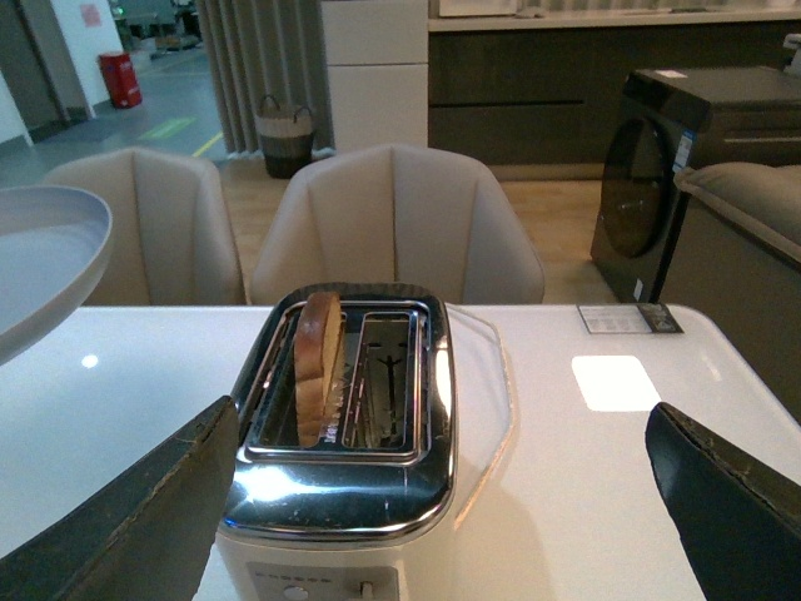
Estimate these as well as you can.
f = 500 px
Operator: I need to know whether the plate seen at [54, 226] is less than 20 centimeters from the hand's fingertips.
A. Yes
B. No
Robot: B
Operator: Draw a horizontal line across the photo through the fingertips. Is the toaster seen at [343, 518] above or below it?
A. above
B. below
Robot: B
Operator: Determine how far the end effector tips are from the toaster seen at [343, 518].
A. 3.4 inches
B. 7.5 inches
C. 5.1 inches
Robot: B
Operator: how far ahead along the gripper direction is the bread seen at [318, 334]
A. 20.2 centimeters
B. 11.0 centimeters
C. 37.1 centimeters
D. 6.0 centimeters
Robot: A
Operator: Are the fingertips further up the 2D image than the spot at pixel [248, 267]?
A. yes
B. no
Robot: B
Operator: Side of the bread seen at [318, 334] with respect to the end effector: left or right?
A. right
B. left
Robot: B
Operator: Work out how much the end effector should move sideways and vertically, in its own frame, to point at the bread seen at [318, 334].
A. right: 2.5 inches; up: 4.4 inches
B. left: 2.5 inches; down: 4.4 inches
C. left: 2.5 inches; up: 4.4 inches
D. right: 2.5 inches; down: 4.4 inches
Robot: B
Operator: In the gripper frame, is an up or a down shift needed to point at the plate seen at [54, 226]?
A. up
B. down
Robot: B
